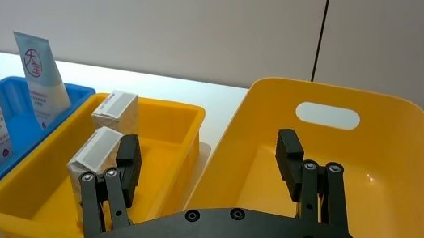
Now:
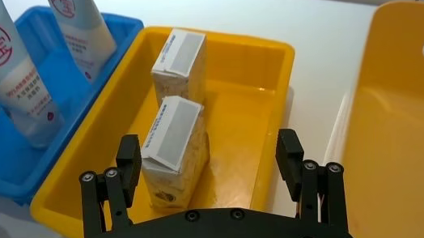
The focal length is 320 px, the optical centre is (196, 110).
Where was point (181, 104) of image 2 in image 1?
[107, 131]
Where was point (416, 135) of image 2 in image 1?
hidden
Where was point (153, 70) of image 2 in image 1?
[93, 113]
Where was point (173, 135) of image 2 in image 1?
[97, 149]
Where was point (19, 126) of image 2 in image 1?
out of view
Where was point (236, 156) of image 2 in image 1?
[157, 191]
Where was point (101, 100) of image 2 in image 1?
[50, 138]
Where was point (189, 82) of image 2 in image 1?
[119, 124]
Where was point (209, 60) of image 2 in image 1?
[144, 120]
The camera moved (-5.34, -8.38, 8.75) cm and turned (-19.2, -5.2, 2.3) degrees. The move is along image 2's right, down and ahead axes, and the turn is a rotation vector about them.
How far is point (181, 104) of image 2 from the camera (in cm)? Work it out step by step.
In image 1: (107, 131)
Lens distortion: small
With the camera's turn undone = (107, 131) rotated by (19.2, 5.2, -2.3) degrees = (134, 25)
Shift in y = 25 - 104 = -79 px
Pixels from centre = 25 - 110 = -85 px
Depth = (focal length * move down - pixels from centre * move ahead) / shift = (320 * (-8.38) - (-85) * 8.75) / (-79) = (-2681.6 - (-743.75)) / (-79) = -1937.85 / (-79) = 24.5 cm
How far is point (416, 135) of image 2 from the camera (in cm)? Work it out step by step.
In image 1: hidden, so can't triangulate
Depth ≈ 32.6 cm
